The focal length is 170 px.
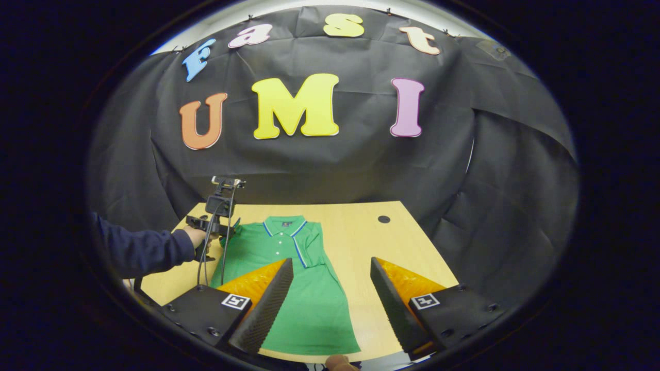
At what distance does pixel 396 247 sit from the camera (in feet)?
1.701

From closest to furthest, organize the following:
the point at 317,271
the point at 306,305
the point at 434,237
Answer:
the point at 306,305 < the point at 317,271 < the point at 434,237

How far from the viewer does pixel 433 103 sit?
55.7cm

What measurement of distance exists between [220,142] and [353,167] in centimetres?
63.1

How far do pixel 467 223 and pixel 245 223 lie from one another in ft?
3.765

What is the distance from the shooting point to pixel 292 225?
2.079 feet

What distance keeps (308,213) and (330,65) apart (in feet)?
2.453

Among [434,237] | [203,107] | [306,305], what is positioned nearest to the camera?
[306,305]

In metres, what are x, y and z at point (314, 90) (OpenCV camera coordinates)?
(-0.066, -0.449, 0.545)

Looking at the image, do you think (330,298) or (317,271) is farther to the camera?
(317,271)

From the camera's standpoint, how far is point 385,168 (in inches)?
28.48

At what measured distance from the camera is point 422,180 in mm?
755

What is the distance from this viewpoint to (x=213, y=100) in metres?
0.514

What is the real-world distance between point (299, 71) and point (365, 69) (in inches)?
10.80

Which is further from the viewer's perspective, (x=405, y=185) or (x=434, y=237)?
(x=434, y=237)

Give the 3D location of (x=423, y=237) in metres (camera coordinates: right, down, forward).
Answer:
(0.361, 0.209, 0.549)

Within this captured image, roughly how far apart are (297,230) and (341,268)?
0.250 meters

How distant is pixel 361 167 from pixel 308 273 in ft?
1.721

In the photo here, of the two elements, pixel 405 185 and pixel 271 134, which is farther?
pixel 405 185

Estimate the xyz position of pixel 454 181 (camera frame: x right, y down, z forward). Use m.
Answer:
(0.679, -0.055, 0.728)

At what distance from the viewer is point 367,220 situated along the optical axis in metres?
0.678

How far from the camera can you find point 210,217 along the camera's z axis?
0.635 metres

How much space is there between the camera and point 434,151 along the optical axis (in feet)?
2.219
